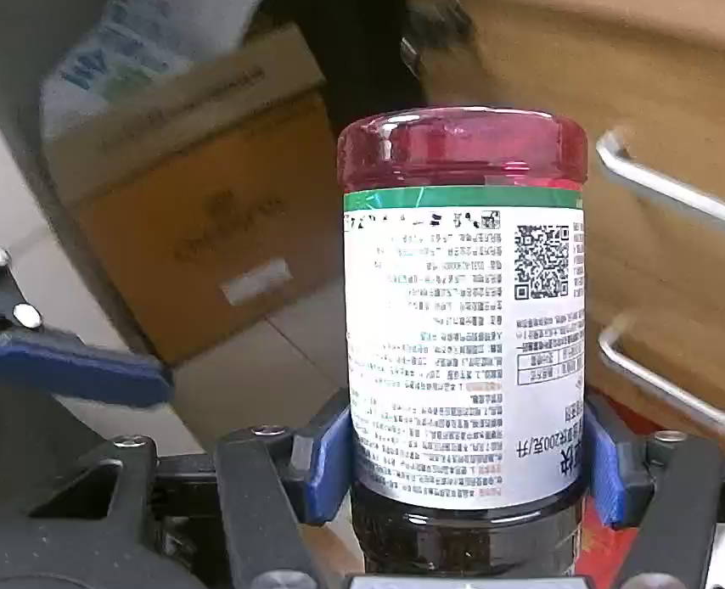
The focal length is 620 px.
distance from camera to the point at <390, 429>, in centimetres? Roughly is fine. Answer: about 10 cm
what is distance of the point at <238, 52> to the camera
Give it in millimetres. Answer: about 790 mm
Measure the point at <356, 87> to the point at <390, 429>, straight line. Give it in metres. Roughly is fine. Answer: about 1.10 m
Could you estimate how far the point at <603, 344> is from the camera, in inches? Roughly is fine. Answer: about 14 in
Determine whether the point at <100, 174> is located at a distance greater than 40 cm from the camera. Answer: yes
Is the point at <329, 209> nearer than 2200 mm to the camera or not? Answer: yes
